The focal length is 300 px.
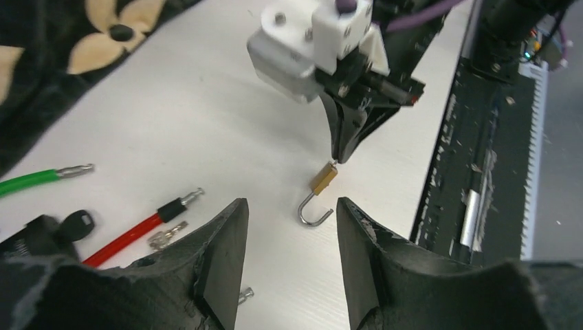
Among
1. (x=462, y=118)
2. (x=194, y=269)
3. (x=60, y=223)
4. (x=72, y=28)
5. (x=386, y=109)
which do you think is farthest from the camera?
(x=462, y=118)

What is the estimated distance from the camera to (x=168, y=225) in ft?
0.993

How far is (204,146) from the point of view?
0.342 metres

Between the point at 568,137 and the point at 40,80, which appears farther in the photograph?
the point at 568,137

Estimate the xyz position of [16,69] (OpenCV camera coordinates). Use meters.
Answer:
(-0.266, -0.092, 0.281)

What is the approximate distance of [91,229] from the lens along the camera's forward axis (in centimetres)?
27.9

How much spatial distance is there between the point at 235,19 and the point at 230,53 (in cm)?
6.4

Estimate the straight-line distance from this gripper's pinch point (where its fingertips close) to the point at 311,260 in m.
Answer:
0.174

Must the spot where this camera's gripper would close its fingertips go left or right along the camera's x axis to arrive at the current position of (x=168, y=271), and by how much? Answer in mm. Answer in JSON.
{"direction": "left", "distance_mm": 25}

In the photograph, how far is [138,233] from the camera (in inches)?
11.38

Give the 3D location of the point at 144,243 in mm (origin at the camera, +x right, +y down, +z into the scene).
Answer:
(-151, 76, 293)

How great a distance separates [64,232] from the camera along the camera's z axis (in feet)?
0.897

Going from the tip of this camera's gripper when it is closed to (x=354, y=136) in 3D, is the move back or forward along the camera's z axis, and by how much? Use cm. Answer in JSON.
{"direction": "forward", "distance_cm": 10.0}

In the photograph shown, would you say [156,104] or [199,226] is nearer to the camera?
[199,226]

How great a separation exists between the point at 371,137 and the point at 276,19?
0.821ft

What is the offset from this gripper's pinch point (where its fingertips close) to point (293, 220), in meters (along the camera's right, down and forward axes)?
(-0.001, 0.039, 0.169)

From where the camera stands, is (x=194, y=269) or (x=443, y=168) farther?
(x=443, y=168)

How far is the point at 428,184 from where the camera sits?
1.154 feet

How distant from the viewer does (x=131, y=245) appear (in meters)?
0.292

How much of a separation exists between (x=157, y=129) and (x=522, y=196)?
44.1 centimetres

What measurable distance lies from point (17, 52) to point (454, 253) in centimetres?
48.0

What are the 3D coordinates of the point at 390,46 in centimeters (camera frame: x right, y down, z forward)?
(6.0, -7.7, 19.0)

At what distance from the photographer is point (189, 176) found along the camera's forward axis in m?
0.326

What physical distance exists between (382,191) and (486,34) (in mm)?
315

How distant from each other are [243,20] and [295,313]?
0.386m

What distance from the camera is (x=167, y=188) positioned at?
1.046 ft

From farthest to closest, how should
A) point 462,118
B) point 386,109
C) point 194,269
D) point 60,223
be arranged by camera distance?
point 462,118 > point 60,223 > point 386,109 > point 194,269
